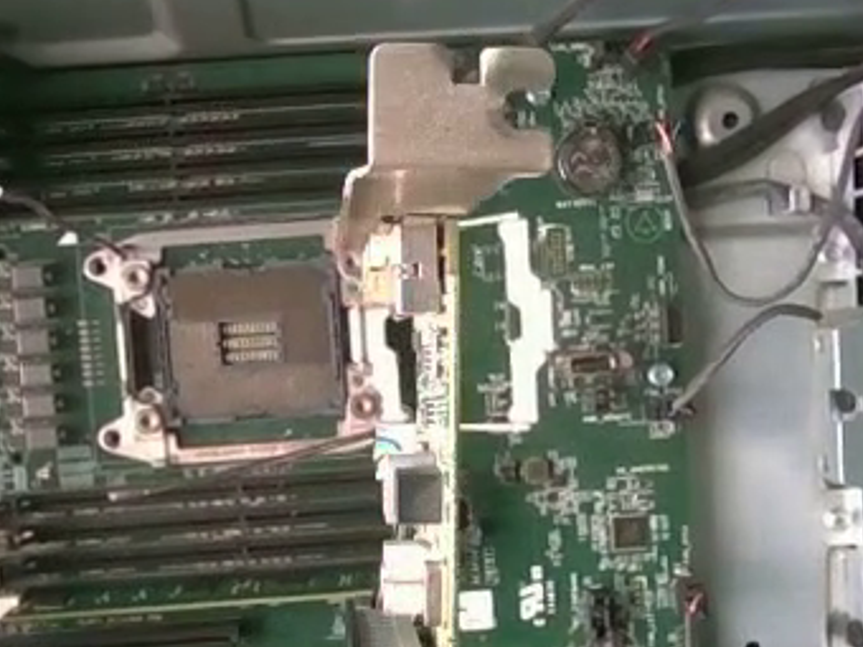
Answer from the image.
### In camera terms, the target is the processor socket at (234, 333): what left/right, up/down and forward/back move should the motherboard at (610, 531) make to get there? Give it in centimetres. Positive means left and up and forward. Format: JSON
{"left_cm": 12.5, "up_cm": 6.5, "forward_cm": -1.0}

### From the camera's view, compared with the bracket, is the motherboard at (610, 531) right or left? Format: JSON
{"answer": "right"}

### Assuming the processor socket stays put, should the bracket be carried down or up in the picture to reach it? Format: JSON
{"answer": "down"}

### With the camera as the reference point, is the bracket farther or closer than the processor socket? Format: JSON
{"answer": "closer"}

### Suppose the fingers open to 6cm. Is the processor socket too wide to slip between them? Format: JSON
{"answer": true}

